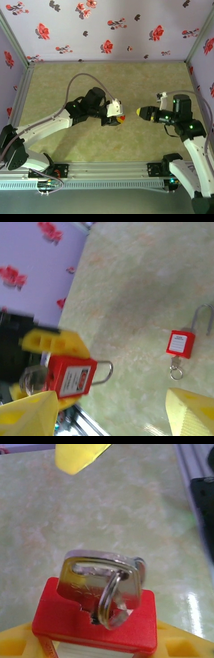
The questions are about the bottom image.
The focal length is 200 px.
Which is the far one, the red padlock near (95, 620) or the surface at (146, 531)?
the surface at (146, 531)
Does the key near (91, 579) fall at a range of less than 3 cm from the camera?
no
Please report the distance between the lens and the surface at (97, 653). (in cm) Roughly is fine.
7 cm
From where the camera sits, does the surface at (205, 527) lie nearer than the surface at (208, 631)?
no
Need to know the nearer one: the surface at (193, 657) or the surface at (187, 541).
the surface at (193, 657)
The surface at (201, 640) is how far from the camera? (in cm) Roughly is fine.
7 cm
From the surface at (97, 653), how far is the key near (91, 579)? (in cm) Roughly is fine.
3 cm
